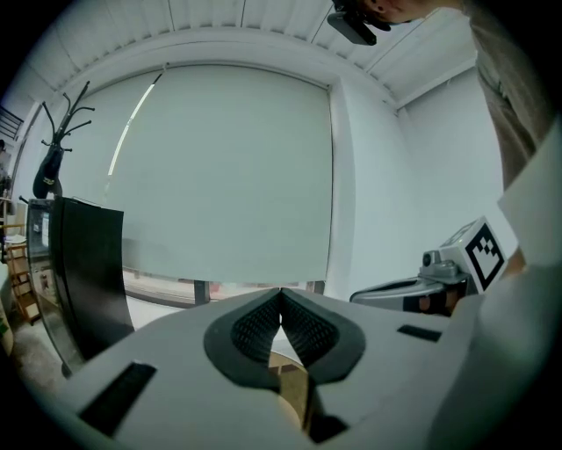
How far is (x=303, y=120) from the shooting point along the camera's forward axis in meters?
0.935

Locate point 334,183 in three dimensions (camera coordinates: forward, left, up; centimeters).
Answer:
(100.9, -42.9, 34.0)

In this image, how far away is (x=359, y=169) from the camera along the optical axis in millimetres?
817

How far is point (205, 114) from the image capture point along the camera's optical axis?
72.6 cm

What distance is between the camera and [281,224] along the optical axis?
0.870 m

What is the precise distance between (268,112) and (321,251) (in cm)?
116.7

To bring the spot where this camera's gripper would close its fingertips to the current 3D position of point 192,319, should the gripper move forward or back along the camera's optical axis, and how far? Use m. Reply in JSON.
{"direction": "back", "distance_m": 0.059}

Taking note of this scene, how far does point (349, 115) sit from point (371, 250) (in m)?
1.085

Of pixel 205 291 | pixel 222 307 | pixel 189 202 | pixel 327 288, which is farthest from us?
pixel 327 288

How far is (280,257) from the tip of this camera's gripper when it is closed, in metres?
0.772

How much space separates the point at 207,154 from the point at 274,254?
2.614ft

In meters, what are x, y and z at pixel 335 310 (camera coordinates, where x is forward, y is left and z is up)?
(0.064, -0.030, -0.048)

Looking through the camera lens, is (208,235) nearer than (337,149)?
Yes

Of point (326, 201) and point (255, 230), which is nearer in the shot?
point (255, 230)

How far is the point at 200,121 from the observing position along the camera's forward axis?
0.718 metres

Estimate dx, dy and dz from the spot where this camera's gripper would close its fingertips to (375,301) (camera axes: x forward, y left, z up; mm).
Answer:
(2, -92, -29)

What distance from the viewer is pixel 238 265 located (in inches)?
31.01

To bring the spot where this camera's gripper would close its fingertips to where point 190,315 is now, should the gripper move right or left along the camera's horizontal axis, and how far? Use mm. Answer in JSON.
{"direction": "left", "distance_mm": 55}

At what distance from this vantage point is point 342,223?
89.1 centimetres

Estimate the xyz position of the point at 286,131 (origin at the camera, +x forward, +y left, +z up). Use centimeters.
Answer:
(89.2, -4.1, 72.0)

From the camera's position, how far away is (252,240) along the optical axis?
816 millimetres

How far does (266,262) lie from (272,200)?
1.325 feet

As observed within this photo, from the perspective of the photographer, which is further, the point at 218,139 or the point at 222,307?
the point at 218,139

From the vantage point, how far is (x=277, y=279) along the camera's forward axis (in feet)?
2.802

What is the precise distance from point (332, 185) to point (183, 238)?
112.5 cm

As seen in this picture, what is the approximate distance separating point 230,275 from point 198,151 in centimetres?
83.4

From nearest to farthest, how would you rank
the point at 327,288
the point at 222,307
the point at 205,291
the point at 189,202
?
the point at 222,307 < the point at 189,202 < the point at 205,291 < the point at 327,288
